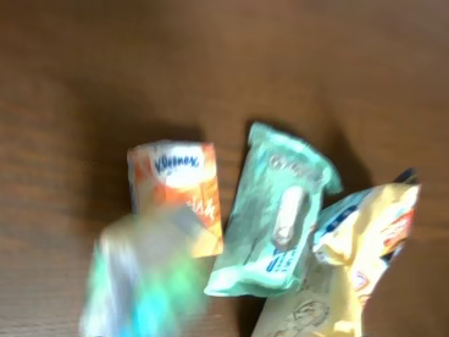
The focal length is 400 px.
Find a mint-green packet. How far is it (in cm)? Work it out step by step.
Position in the image: (290, 176)
Endpoints: (257, 295), (301, 140)
Apparent span = √((301 − 257)² + (295 − 140)²) = 161 px
Real span ≈ 11.6 cm
Depth = focal length × real span ÷ apparent span = 400 × 11.6 ÷ 161 = 28.8 cm
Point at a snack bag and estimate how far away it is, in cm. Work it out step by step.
Position in the image: (171, 165)
Endpoints: (133, 203), (217, 195)
Apparent span = √((217 − 133)² + (203 − 195)²) = 84 px
Real span ≈ 5.2 cm
Depth = focal length × real span ÷ apparent span = 400 × 5.2 ÷ 84 = 24.8 cm
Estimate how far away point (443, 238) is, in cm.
41.6
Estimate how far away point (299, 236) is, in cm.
27.1
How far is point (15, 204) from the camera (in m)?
0.227
